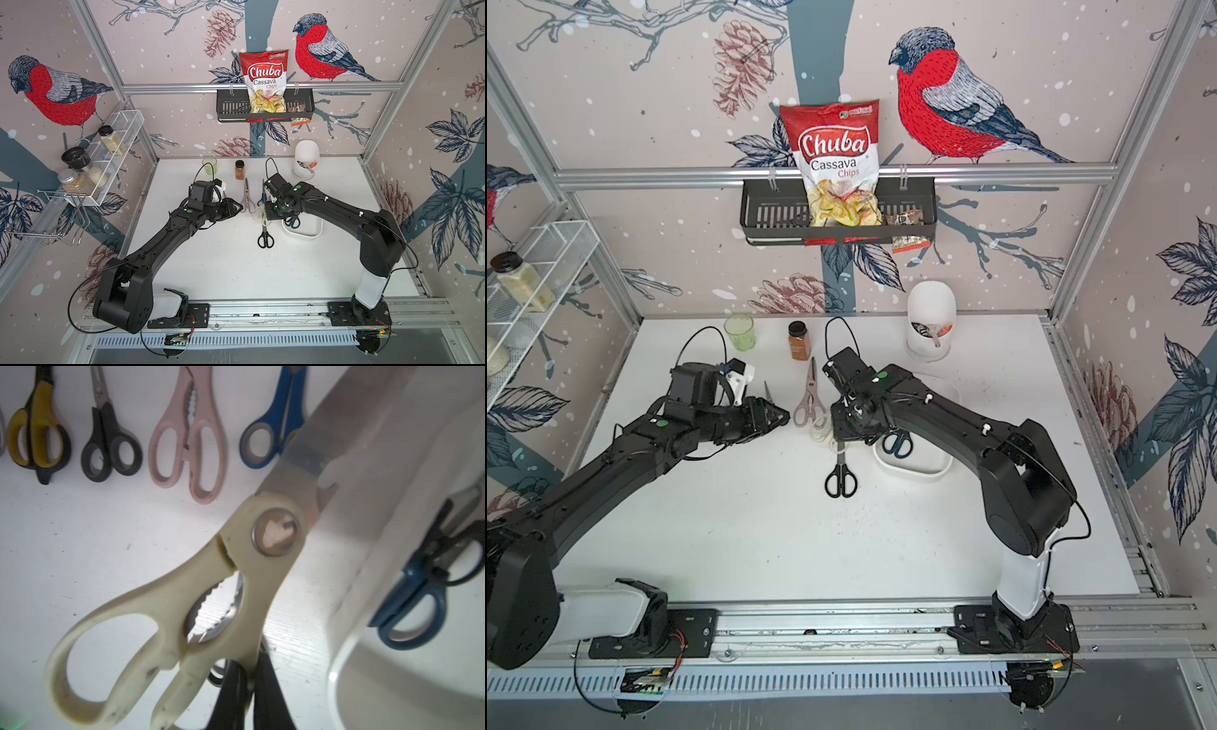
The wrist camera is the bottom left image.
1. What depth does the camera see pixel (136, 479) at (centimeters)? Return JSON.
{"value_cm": 20.5}
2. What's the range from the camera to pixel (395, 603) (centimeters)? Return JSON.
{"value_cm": 16.0}
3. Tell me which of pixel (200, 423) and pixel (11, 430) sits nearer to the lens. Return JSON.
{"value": "pixel (200, 423)"}
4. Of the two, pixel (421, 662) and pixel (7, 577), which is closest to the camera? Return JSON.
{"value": "pixel (421, 662)"}
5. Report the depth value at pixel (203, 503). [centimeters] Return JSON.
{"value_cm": 19.0}
